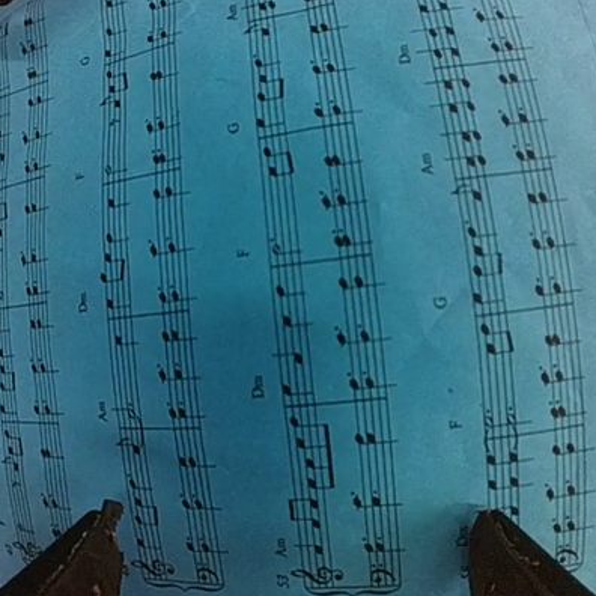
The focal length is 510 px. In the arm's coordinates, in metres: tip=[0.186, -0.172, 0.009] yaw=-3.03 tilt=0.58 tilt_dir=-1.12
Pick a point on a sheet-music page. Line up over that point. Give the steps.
Sheet-music page: pixel (283, 273)
Going straight down, the gripper lands at: (307, 524)
Offset right in the picture ~ -0.006 m
Offset up in the picture ~ 0.055 m
Picture right, in the arm's axes = (cos(yaw), sin(yaw)) = (cos(-3.03), sin(-3.03)) = (-0.994, -0.111)
Picture up, in the arm's axes = (-sin(yaw), cos(yaw)) = (0.111, -0.994)
Move = offset right * picture right + offset up * picture up = -0.006 * (-0.994, -0.111) + 0.055 * (0.111, -0.994) = (0.012, -0.054) m
New position = tip + move = (0.186, -0.172) + (0.012, -0.054) = (0.198, -0.226) m
Length of the move = sqrt(0.012**2 + (-0.054)**2) = 0.055 m
Already lined up (within 0.02 m)? 0.055 >= 0.02, so no
